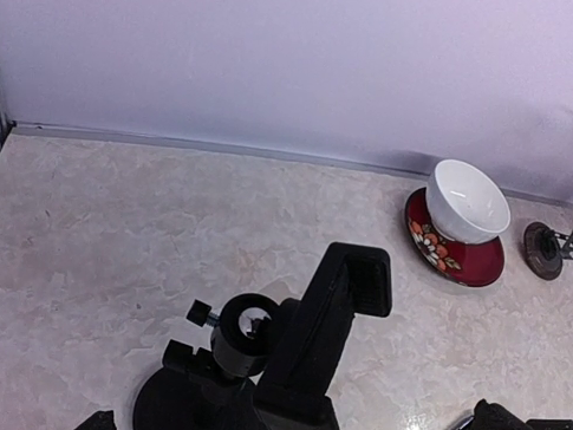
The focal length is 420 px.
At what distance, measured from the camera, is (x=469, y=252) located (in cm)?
51.1

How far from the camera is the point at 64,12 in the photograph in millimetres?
370

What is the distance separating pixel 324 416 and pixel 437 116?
512 mm

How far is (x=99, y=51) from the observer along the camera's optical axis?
1.370ft

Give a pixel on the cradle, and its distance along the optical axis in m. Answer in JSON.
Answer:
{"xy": [320, 347], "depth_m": 0.134}

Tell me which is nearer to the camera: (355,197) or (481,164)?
(355,197)

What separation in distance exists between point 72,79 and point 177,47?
13.8 cm

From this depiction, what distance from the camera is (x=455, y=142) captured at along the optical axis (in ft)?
1.915

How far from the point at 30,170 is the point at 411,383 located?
47.2 centimetres

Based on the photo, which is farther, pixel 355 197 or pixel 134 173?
pixel 355 197

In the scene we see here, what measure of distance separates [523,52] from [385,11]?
0.208 m

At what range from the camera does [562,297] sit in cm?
53.1

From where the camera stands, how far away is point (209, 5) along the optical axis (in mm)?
394

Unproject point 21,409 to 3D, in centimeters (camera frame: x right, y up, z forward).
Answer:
(-21.7, -15.6, 26.7)

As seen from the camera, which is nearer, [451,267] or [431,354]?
[431,354]

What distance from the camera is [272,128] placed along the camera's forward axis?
0.536 meters

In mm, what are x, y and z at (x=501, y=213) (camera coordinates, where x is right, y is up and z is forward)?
(278, 4, 493)

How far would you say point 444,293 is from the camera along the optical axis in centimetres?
46.9
